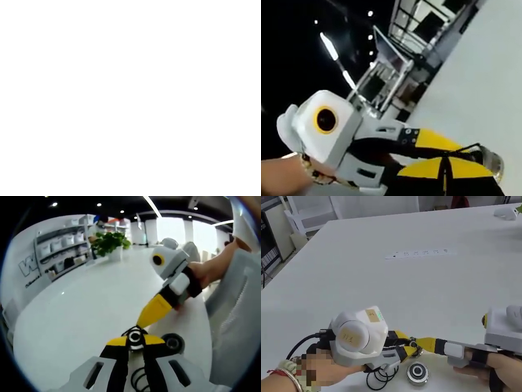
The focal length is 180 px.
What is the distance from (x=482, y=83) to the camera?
245 mm

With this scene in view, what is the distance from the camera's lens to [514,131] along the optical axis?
12.5cm

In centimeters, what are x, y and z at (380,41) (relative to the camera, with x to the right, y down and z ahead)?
(-6.7, -28.2, 89.5)

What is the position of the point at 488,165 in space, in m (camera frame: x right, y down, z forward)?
(0.065, 0.051, 0.108)

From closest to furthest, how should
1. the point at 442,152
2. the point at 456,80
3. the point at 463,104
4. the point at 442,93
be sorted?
1. the point at 442,152
2. the point at 463,104
3. the point at 456,80
4. the point at 442,93

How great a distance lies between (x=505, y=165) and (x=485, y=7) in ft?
2.55

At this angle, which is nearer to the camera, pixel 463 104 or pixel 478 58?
pixel 463 104

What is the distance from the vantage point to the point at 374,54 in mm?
5494

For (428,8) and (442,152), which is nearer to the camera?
(442,152)

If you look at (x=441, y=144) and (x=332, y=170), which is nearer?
(x=441, y=144)

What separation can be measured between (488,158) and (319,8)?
10.886ft

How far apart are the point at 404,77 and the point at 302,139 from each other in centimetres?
64.5

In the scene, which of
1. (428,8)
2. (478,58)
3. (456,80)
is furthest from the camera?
(428,8)

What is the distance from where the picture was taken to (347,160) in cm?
18.1

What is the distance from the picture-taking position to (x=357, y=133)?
0.662 feet

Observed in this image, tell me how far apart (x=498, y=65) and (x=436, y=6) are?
13.505 feet

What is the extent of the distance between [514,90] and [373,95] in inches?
142.66

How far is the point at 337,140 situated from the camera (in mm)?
175

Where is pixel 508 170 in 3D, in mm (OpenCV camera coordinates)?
(83, 59, 107)

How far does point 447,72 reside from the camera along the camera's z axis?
54.1 centimetres

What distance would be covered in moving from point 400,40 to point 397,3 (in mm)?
1353

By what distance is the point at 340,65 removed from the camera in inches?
180.36

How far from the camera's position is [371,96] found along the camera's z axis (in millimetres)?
3734
